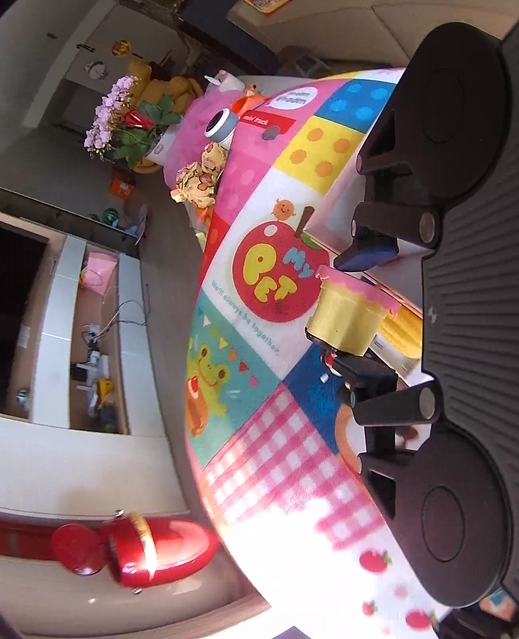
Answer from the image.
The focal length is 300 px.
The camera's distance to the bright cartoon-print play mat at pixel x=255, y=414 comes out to 13 inches.
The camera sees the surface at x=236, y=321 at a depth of 15 inches.
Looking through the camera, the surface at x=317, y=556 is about 9 inches away.
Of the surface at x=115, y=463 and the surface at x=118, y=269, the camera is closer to the surface at x=115, y=463.
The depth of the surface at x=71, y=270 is 72 inches.
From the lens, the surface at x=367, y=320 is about 5 inches away.
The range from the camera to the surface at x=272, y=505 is 11 inches.
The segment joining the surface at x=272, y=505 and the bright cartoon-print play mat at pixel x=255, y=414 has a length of 4 inches.
